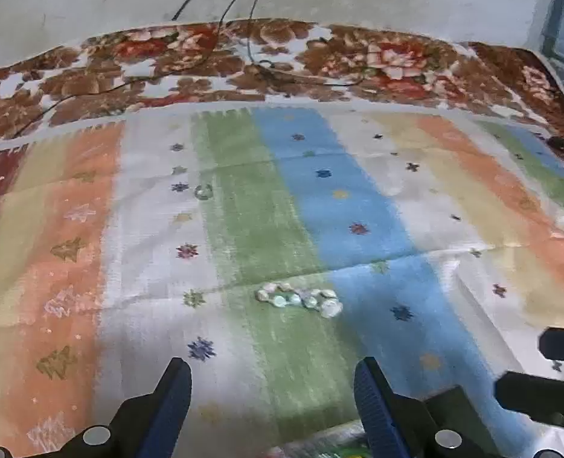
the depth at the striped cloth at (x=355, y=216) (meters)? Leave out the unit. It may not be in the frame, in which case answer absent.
0.438
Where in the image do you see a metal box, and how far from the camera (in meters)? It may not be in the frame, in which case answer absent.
absent
